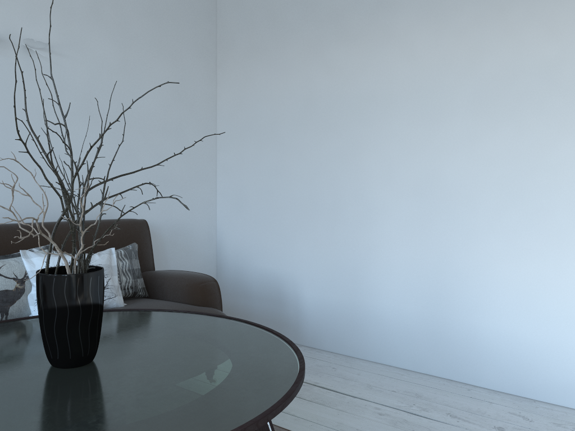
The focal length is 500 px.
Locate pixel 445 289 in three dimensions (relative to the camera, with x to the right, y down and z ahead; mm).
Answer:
(846, 349, 2663)

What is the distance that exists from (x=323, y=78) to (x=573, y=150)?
4.75 feet

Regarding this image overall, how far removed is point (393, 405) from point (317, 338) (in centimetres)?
91

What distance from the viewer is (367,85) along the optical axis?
288cm

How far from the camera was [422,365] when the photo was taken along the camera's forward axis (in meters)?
2.76

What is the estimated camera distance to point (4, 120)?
246cm

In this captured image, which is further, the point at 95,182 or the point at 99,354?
the point at 95,182

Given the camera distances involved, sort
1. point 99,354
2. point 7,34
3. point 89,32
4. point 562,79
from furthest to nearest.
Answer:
1. point 89,32
2. point 7,34
3. point 562,79
4. point 99,354

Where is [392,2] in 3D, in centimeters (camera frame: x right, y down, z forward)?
(59, -124, 277)

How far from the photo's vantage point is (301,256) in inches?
127

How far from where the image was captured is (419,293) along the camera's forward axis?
9.03 feet

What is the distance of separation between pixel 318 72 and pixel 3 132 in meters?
1.78

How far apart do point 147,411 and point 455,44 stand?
7.58 ft

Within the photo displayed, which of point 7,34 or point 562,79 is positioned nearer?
point 562,79

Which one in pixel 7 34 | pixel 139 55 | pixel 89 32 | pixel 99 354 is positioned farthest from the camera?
pixel 139 55

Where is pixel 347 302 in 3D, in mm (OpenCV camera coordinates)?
(364, 473, 3032)

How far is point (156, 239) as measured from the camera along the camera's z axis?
3238mm

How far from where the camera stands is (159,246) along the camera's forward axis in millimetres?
3262

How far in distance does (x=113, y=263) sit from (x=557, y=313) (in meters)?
2.13

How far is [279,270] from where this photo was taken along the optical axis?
3.34 metres

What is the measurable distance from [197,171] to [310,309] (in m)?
1.24

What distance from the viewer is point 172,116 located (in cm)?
329
